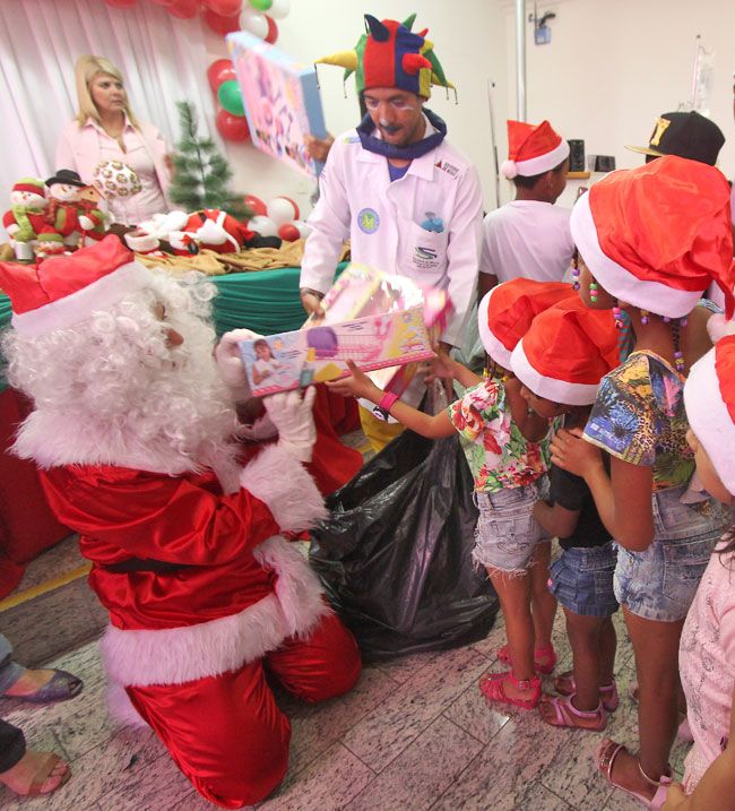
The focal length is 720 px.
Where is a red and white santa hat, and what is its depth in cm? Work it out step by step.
Position in the image: (567, 353)
Endpoints: (526, 387), (610, 316)
Size in the image = √((610 - 526)² + (387 - 316)²) = 110 px
Physical size ≈ 22.2 cm
Depth = focal length · physical size / size in the image = 720 · 22.2 / 110 = 145.3 cm
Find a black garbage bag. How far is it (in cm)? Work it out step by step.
Position in the image: (406, 552)
Endpoints: (404, 432), (408, 652)
Size in the image = √((408 - 404)² + (652 - 432)²) = 220 px
Physical size ≈ 65.8 cm
Depth = focal length · physical size / size in the image = 720 · 65.8 / 220 = 215.3 cm
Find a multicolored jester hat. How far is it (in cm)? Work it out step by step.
Position in the image: (391, 58)
Endpoints: (318, 59), (442, 68)
Size in the image = √((442 - 318)² + (68 - 59)²) = 124 px
Physical size ≈ 37.8 cm
Depth = focal length · physical size / size in the image = 720 · 37.8 / 124 = 219.5 cm
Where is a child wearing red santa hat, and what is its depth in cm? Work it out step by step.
Position in the image: (569, 506)
Endpoints: (562, 302), (589, 726)
Size in the image = √((589 - 562)² + (726 - 302)²) = 425 px
Physical size ≈ 97.2 cm
Depth = focal length · physical size / size in the image = 720 · 97.2 / 425 = 164.7 cm
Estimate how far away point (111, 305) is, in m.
1.752
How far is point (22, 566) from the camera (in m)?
2.743
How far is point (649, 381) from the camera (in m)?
1.346
